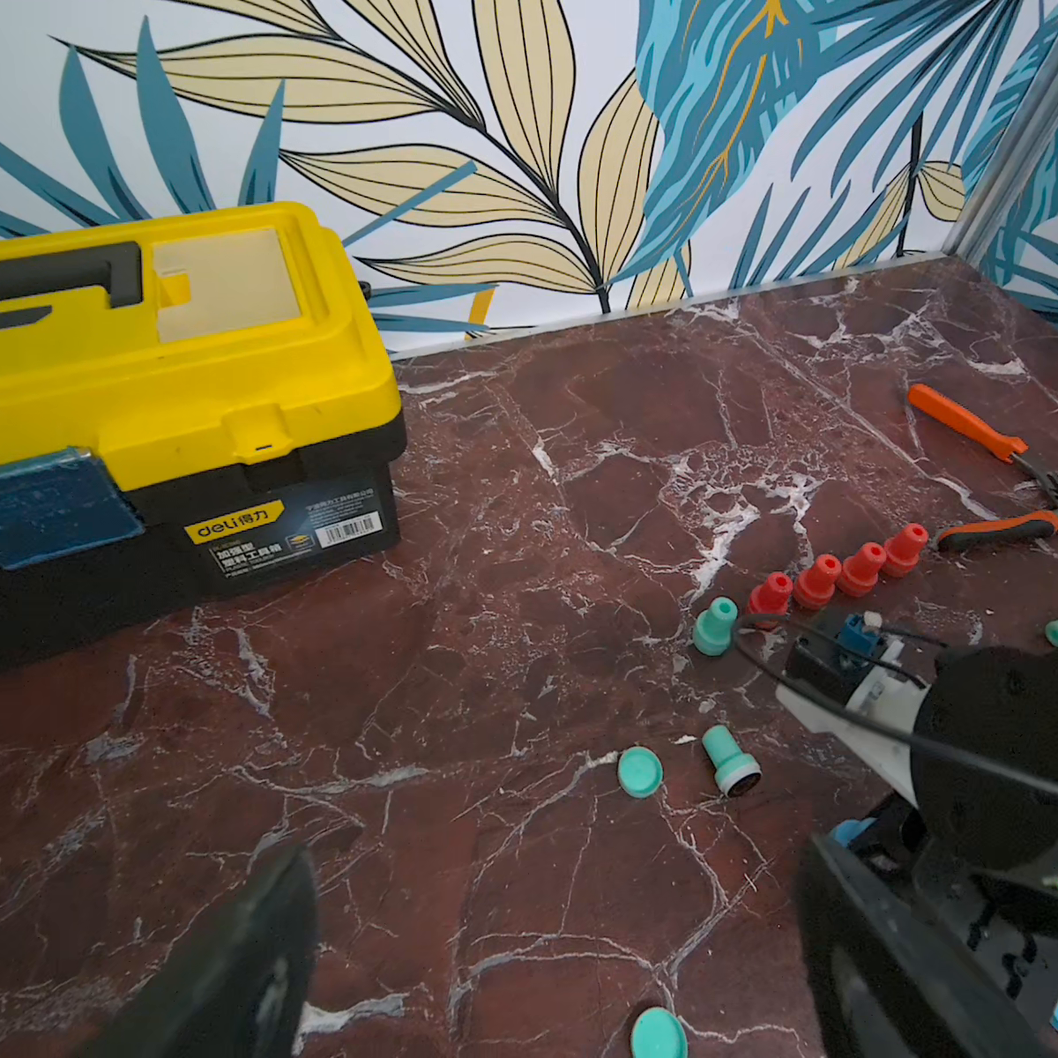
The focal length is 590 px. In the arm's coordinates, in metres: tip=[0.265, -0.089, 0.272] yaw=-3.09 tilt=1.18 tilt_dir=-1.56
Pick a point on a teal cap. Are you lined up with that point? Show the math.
Teal cap: at (637, 765)
Where the gripper would land, going straight down: (507, 1001)
Gap right in the image ≈ 0.075 m
Gap up in the image ≈ 0.107 m
Image right, in the arm's axes = (cos(yaw), sin(yaw)) = (cos(-3.09), sin(-3.09)) = (-0.999, -0.052)
Image up, in the arm's axes = (-sin(yaw), cos(yaw)) = (0.052, -0.999)
Move = gap right × image right + gap up × image up = 0.075 × (-0.999, -0.052) + 0.107 × (0.052, -0.999) = (-0.069, -0.111) m
Goal = tip + move = (0.265, -0.089) + (-0.069, -0.111) = (0.196, -0.200) m
Length of the move = √((-0.069)² + (-0.111)²) = 0.131 m
Lined up (within 0.02 m)? 0.131 ≥ 0.02, so no
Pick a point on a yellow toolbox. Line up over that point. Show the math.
Yellow toolbox: at (43, 438)
Where the gripper would land, going straight down: (507, 1001)
Gap right in the image ≈ -0.230 m
Gap up in the image ≈ 0.186 m
Image right, in the arm's axes = (cos(yaw), sin(yaw)) = (cos(-3.09), sin(-3.09)) = (-0.999, -0.052)
Image up, in the arm's axes = (-sin(yaw), cos(yaw)) = (0.052, -0.999)
Move = gap right × image right + gap up × image up = -0.230 × (-0.999, -0.052) + 0.186 × (0.052, -0.999) = (0.239, -0.174) m
Goal = tip + move = (0.265, -0.089) + (0.239, -0.174) = (0.504, -0.263) m
Length of the move = √(0.239² + (-0.174)²) = 0.296 m
Lined up to begin with (within 0.02 m)? 0.296 ≥ 0.02, so no
